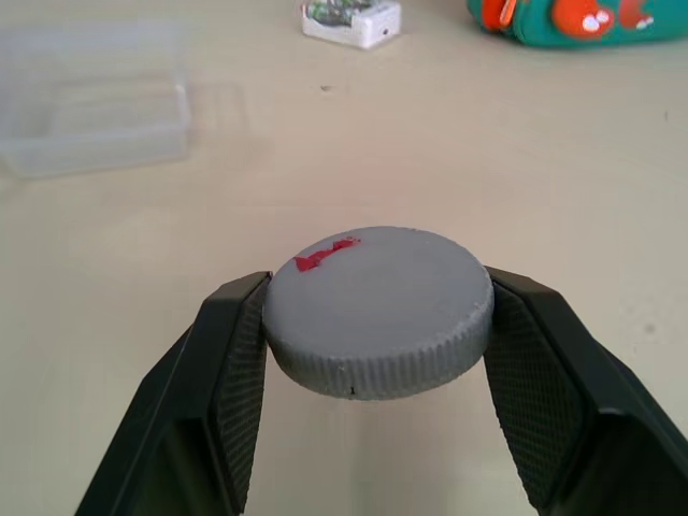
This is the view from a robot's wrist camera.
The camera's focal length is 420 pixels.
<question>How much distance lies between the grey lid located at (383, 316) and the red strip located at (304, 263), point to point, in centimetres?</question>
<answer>Around 2.8 cm.</answer>
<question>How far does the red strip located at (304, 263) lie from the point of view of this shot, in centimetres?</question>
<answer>Around 10.0 cm.</answer>
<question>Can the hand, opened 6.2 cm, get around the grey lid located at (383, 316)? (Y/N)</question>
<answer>Y.</answer>
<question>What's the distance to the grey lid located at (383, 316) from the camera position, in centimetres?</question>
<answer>Around 8.0 cm.</answer>
